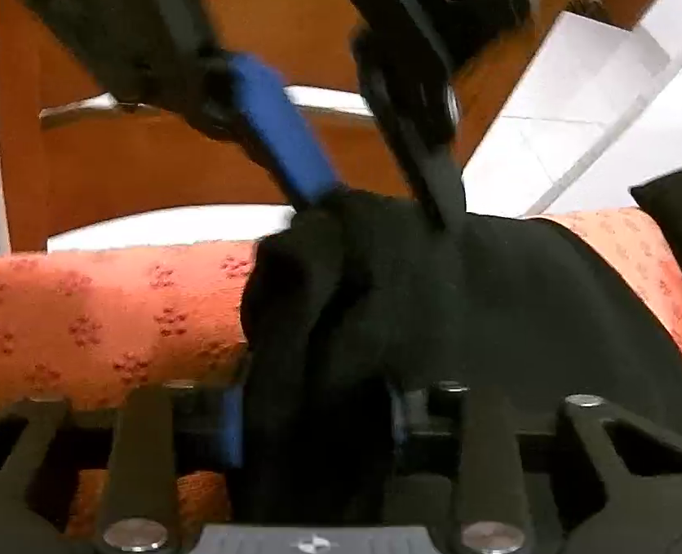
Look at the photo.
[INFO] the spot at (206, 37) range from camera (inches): 5
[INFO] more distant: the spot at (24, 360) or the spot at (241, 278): spot at (241, 278)
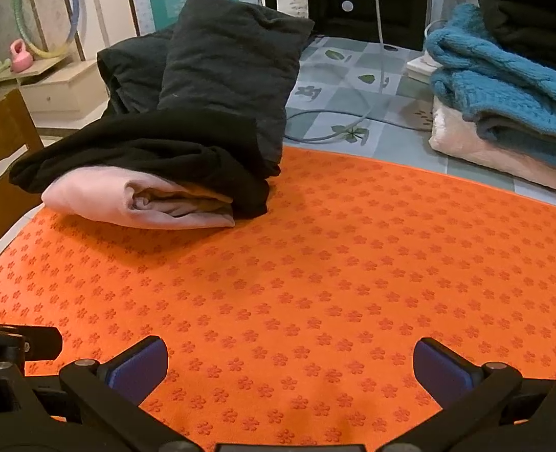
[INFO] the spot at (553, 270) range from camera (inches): 13
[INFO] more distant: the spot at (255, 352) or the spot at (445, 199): spot at (445, 199)
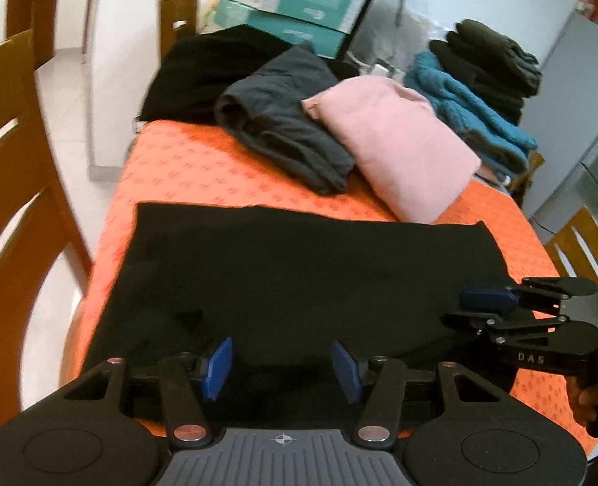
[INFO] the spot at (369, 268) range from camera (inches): 9
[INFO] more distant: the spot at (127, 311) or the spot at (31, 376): spot at (31, 376)
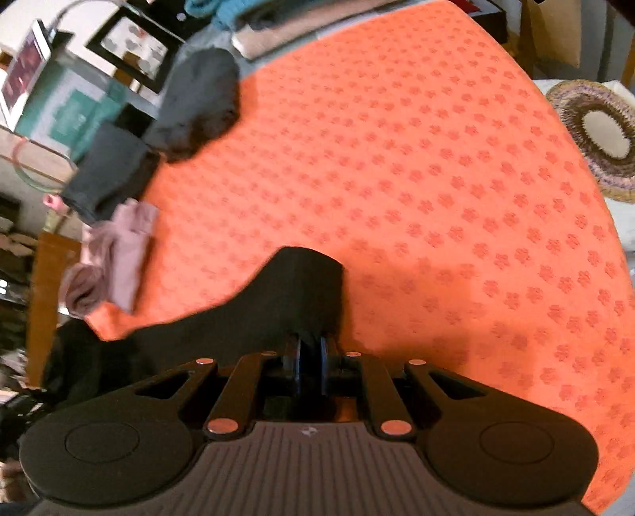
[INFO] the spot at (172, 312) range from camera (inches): 13
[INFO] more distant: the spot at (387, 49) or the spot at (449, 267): spot at (387, 49)
